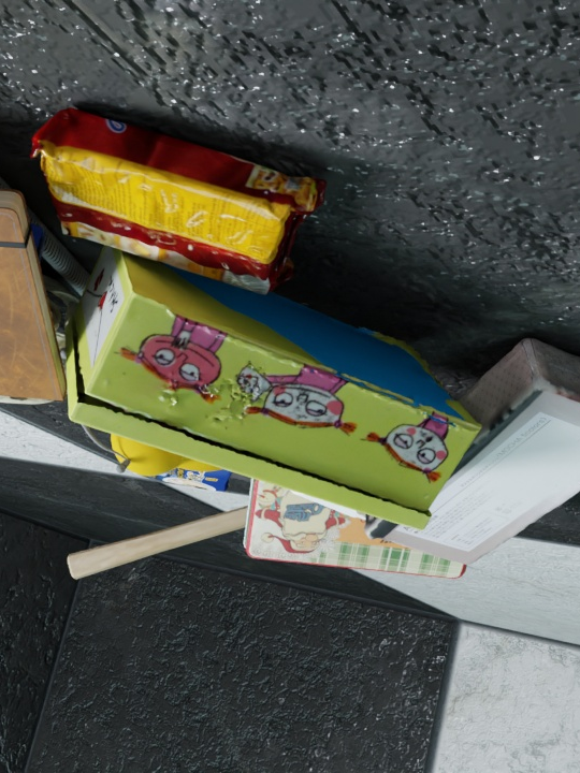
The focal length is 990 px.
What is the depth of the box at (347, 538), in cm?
89.1
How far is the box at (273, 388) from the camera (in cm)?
57.2
